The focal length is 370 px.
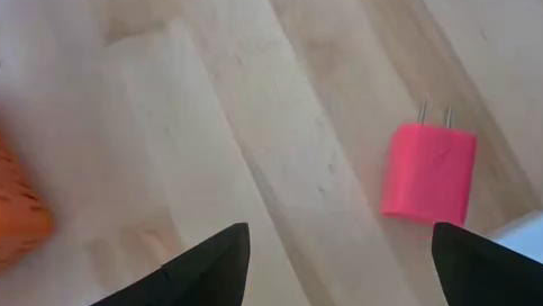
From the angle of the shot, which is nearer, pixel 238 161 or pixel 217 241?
pixel 217 241

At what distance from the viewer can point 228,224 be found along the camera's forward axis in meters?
0.176

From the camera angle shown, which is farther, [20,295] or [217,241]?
[20,295]

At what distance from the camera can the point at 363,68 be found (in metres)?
0.186

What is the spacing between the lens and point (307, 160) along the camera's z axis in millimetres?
178

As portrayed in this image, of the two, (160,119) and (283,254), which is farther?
(160,119)

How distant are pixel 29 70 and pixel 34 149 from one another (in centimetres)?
4.3

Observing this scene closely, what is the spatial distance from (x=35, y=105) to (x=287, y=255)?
15.0 centimetres

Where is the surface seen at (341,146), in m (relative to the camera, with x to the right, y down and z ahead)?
(0.035, -0.003, 0.178)

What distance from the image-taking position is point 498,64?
0.178 meters

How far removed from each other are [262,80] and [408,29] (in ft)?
0.266

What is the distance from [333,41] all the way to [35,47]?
0.515ft

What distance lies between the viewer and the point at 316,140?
7.09 inches

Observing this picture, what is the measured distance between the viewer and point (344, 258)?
16.6cm

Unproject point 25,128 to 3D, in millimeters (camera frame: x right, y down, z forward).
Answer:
(-124, -12, 197)

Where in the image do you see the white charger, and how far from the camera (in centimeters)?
(542, 245), 13.6 centimeters

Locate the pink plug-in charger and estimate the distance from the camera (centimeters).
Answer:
(431, 174), 13.8 centimeters

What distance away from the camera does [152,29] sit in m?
0.203

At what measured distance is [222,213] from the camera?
17.7 centimetres
